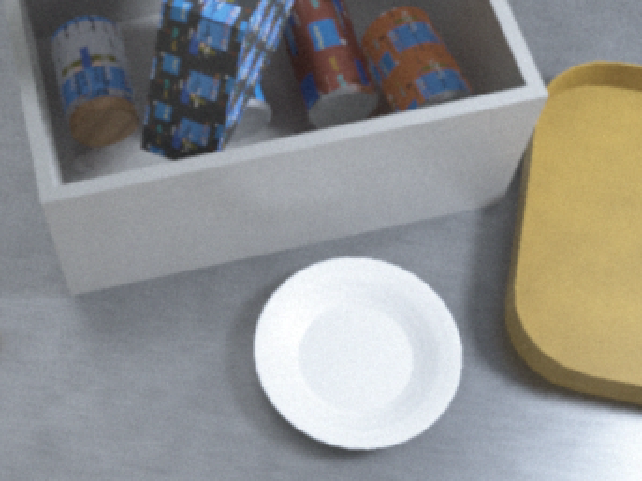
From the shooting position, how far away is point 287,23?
1053 millimetres

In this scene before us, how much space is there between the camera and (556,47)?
112.3 cm

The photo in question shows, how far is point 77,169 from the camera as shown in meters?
1.02

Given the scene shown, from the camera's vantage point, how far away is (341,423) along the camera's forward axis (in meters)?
0.92

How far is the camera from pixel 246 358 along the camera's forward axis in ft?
3.12

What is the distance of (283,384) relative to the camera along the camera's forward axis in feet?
3.04

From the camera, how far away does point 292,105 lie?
107.0cm

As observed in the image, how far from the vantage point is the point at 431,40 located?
0.99m

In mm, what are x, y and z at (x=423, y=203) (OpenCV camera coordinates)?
(89, -33, 995)
